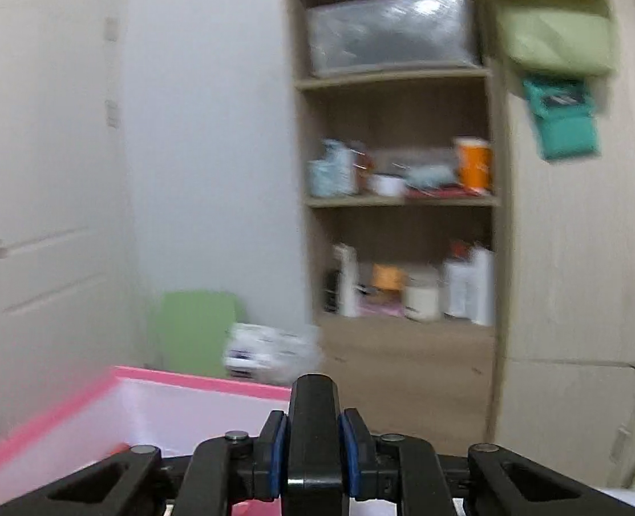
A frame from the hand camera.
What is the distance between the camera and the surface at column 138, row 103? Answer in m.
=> 1.56
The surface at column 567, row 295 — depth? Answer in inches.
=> 35
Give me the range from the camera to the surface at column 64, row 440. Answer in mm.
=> 285
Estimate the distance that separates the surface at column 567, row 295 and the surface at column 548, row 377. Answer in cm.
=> 21
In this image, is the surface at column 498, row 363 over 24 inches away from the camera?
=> yes
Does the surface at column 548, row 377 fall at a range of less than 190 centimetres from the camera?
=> yes
